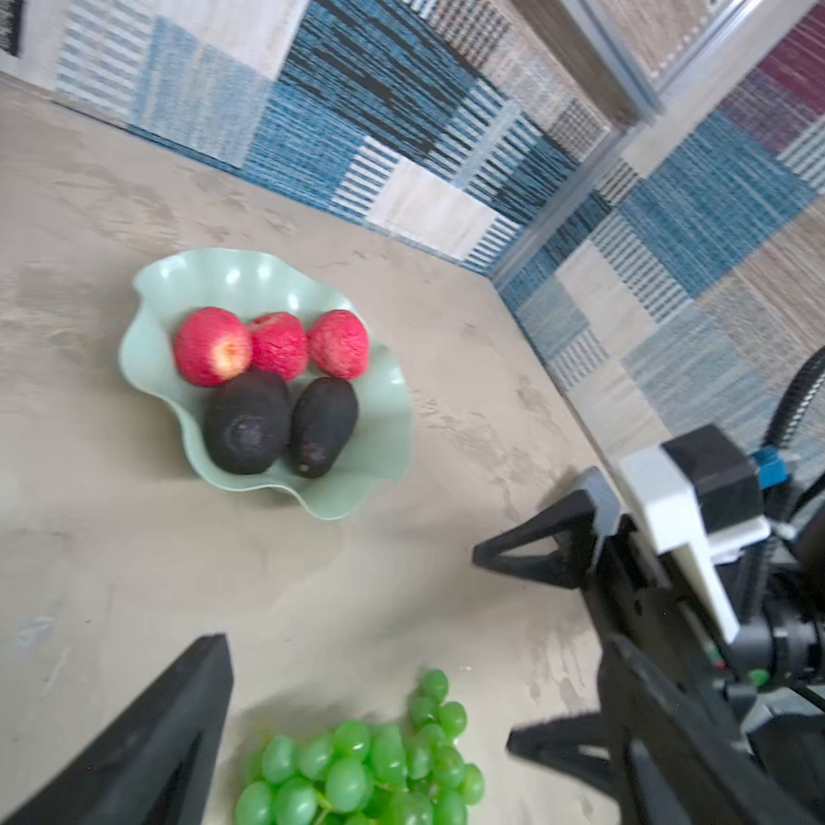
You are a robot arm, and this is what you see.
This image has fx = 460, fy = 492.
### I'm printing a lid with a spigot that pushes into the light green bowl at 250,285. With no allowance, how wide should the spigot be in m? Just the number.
0.21

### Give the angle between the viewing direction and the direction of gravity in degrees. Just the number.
55

